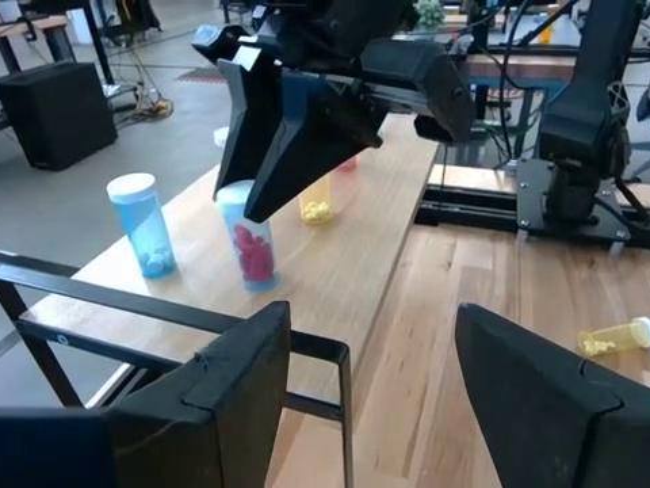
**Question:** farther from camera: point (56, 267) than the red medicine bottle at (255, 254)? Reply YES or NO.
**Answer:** YES

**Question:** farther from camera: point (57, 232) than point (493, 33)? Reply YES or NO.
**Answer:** YES

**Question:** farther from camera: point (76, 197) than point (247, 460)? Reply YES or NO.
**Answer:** YES

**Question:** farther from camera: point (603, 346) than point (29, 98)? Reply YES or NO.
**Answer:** NO

